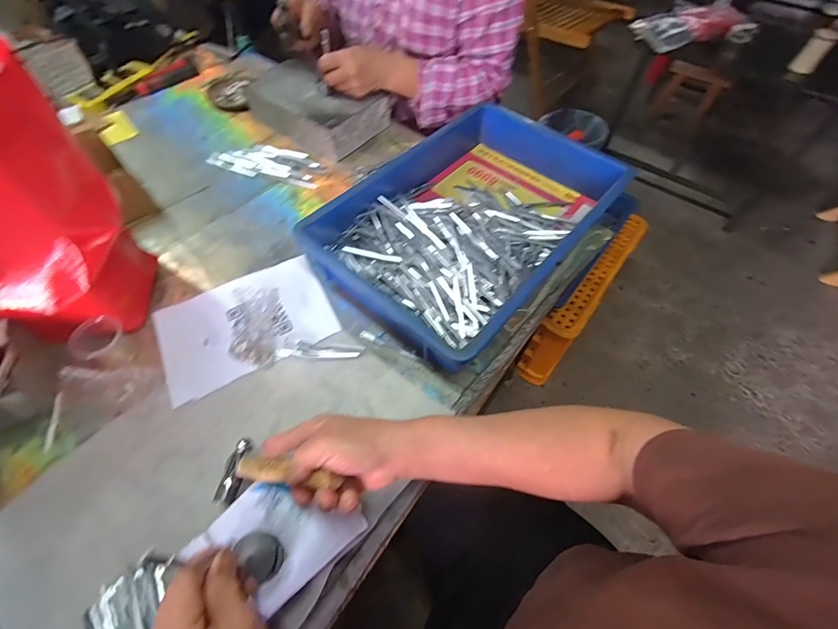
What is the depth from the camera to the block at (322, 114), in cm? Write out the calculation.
Edges: (250, 83), (378, 134)
Physical size across the view ~ 26.2 cm
Size in pixels = sqrt((378 - 250)**2 + (134 - 83)**2) = 138 px
Focal length ~ 380 px
Depth = focal length * physical size / size in pixels = 380 * 26.2 / 138 = 72.1 cm
